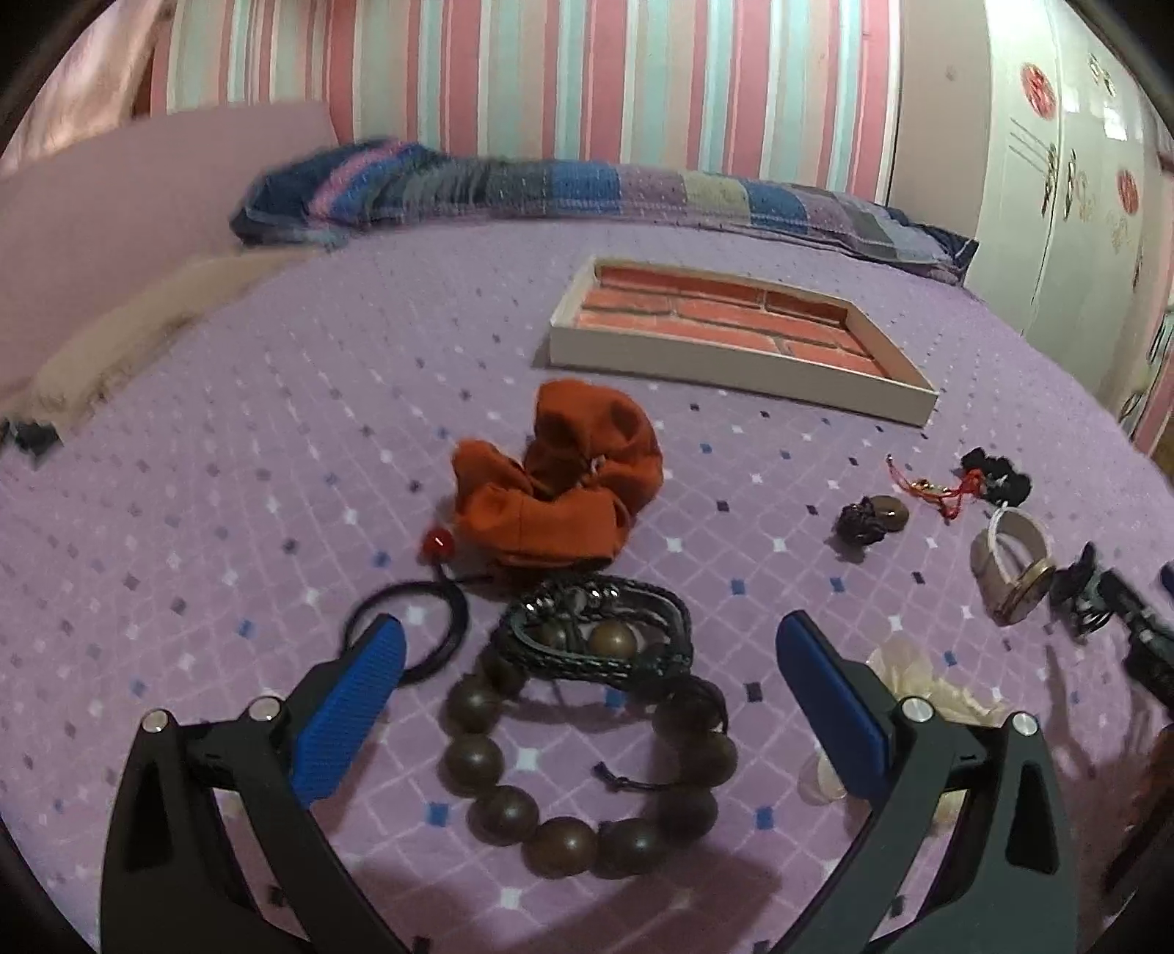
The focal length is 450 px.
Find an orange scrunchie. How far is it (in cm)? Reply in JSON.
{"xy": [588, 472], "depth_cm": 18.8}
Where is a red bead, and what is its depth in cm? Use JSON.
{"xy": [438, 548], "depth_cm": 18.4}
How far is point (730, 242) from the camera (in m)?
0.826
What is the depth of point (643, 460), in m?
0.201
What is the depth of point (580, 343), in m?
0.324
